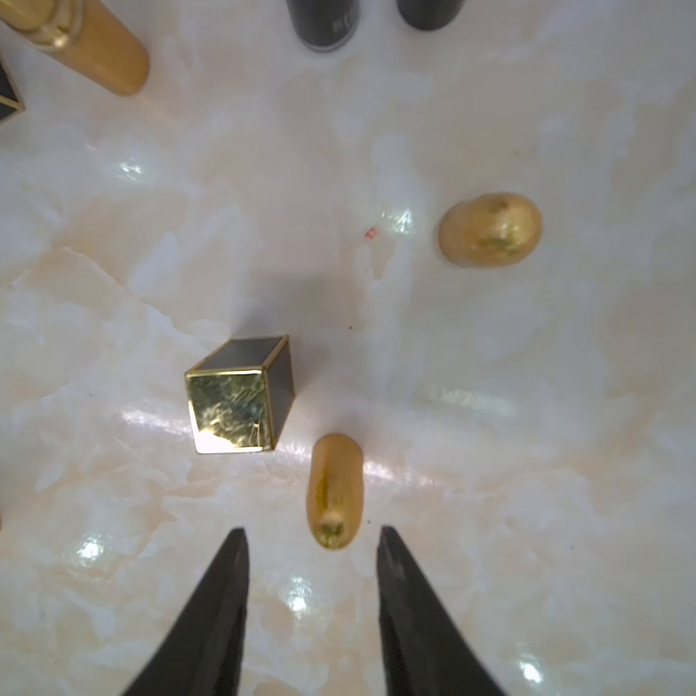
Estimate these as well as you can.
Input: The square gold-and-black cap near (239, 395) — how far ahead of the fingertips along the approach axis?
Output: 0.023 m
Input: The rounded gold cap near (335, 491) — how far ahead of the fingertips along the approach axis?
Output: 0.020 m
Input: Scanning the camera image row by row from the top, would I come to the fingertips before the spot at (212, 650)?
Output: yes
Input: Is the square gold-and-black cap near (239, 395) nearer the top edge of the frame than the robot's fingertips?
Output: yes
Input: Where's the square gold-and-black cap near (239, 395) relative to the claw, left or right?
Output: left
